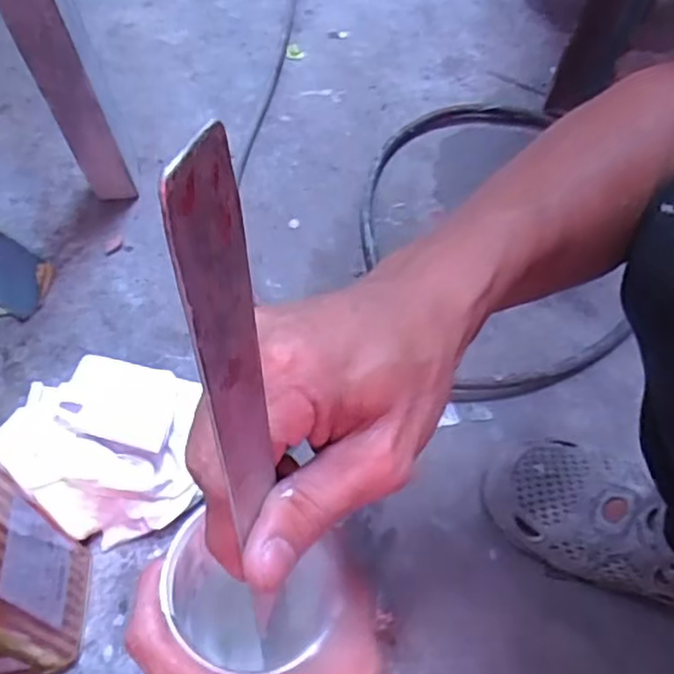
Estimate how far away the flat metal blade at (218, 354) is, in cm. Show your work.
Edges: (189, 141), (254, 521)
Actual size: about 9.4 cm
Apparent size = sqrt((254 - 189)^2 + (521 - 141)^2) = 386 px
Focal length: about 690 px
Distance = focal length * actual size / apparent size = 690 * 9.4 / 386 = 16.8 cm
